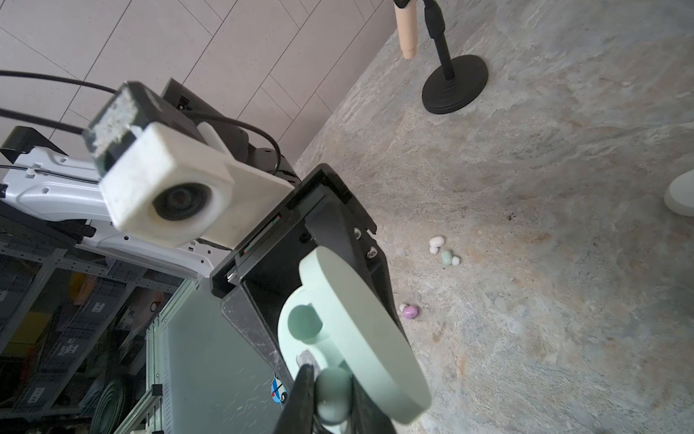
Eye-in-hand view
Tell me the distance between the camera and the spot at pixel column 285, row 76. Measure in mm. Roughly is fine. Don't use digits.
six hundred ninety-four millimetres
Tell me the distance between the camera and the paired white earbud at pixel column 436, row 243. Measure in mm. Roughly is fine. Don't use digits.
four hundred eight millimetres
Tell me the distance between the camera and the spot at pixel column 242, row 218. Measure in mm. Roughly is fine. Don't use digits.
one hundred forty-three millimetres
